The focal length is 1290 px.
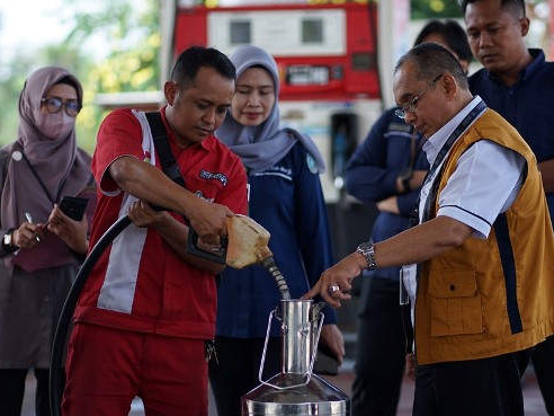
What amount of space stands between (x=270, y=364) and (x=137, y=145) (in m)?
1.41

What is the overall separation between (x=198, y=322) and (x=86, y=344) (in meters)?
0.37

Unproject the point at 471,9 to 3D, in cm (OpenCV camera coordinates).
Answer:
(83, -85, 552)

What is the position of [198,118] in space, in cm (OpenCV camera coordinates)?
(-26, -29, 423)

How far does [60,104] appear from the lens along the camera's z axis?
583cm

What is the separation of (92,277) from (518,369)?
145 cm

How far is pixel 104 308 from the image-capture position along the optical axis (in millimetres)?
4190

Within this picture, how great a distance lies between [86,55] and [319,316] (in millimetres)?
42709

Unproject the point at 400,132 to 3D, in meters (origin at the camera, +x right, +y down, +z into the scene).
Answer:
(0.56, -0.34, 5.88)

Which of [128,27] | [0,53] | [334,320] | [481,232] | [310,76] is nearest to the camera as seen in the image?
[481,232]

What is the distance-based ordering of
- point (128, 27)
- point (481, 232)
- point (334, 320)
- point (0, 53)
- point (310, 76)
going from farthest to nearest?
point (0, 53), point (128, 27), point (310, 76), point (334, 320), point (481, 232)

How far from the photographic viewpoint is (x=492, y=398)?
4.11m

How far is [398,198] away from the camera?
5.76 m

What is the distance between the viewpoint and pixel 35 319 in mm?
5590

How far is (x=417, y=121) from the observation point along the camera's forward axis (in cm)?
421

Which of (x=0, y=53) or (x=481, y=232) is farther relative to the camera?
(x=0, y=53)

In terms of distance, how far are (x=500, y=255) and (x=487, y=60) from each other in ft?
5.27

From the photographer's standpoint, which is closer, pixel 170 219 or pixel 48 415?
pixel 170 219

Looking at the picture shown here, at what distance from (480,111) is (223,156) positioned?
889 millimetres

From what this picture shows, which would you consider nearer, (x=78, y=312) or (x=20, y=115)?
(x=78, y=312)

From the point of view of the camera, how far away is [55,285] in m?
5.62

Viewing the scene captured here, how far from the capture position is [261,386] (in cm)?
375

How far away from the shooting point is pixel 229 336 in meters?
5.24
